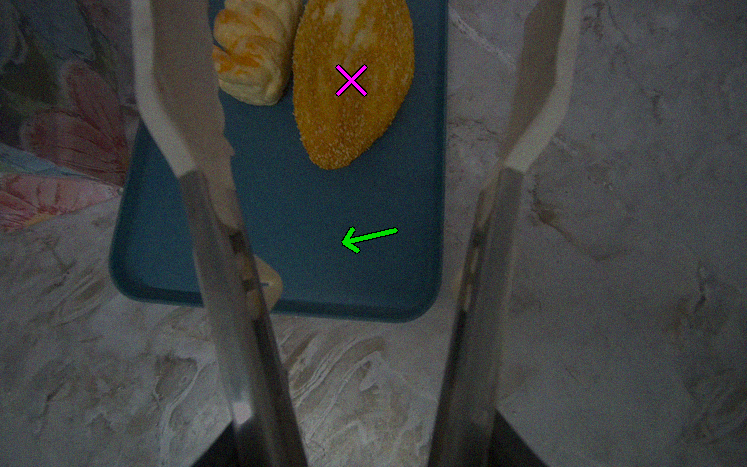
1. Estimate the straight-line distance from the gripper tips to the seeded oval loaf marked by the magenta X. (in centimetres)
17.7
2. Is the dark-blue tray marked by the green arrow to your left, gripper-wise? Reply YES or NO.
YES
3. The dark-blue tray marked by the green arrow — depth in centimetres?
22.1
